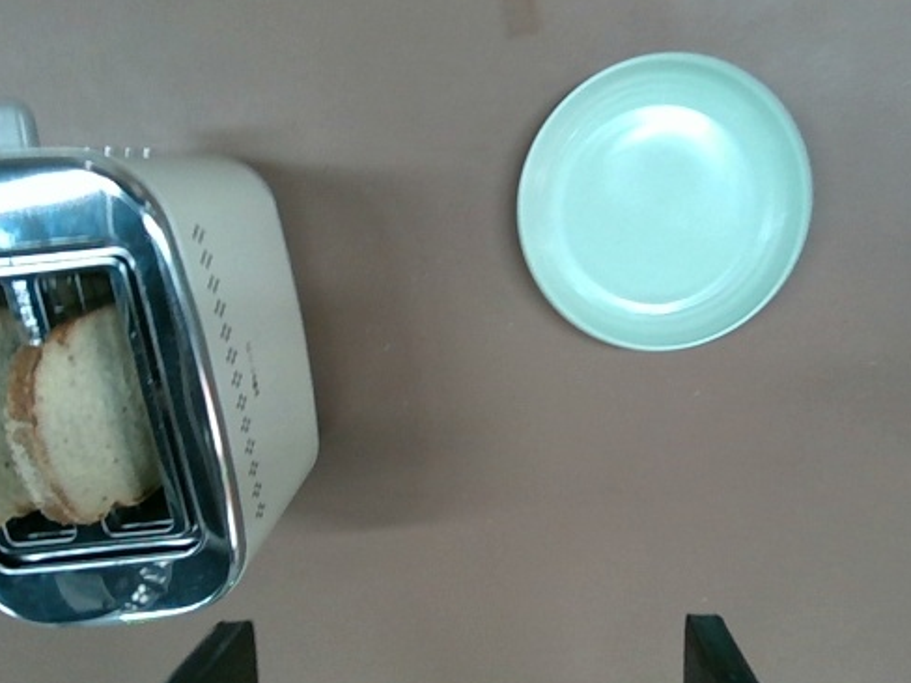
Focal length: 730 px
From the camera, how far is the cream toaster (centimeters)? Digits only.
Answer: 40.1
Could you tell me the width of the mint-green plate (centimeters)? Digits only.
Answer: 20.2
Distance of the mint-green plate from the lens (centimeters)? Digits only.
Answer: 50.7
